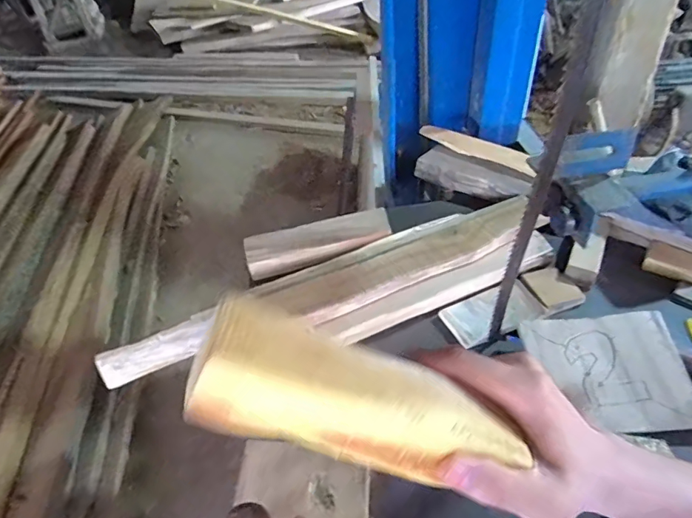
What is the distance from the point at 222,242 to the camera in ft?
6.346

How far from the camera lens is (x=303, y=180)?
2218 millimetres

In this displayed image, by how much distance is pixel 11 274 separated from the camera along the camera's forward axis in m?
1.301

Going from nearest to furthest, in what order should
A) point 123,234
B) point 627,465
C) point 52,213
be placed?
point 627,465
point 52,213
point 123,234

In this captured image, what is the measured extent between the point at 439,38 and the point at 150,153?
5.368 ft

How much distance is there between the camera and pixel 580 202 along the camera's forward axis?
490mm

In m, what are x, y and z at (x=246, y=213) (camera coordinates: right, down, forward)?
(-0.424, -0.195, 2.045)

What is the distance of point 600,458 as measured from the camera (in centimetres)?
27.4

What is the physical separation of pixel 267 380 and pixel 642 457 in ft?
0.835

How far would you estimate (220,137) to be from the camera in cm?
241.5

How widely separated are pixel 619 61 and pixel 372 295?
1.034 metres

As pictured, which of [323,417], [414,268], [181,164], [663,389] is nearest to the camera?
[323,417]

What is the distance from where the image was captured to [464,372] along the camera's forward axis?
0.269 m

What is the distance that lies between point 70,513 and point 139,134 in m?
1.583

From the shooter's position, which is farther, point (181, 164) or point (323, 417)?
point (181, 164)

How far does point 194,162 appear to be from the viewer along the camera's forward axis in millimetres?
2298

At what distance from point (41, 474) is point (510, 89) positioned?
1.318m

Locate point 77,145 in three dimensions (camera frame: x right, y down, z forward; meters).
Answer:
(-1.001, -0.423, 1.782)

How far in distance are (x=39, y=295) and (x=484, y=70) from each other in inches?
50.58

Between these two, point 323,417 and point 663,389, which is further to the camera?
point 663,389

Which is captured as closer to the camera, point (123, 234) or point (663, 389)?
point (663, 389)

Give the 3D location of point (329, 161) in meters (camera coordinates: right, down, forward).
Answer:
(-0.074, -0.457, 2.214)

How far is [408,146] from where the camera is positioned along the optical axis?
1026 mm
